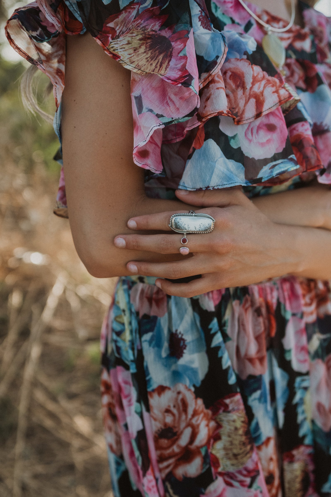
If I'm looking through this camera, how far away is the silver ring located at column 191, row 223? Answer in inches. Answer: It's roughly 15.9 in from the lens.
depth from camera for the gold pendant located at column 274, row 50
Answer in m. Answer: I'd say 0.482 m.
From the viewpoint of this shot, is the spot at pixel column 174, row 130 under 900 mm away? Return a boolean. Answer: True
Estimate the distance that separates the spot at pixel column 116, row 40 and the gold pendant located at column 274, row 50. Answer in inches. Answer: Around 7.9 in.
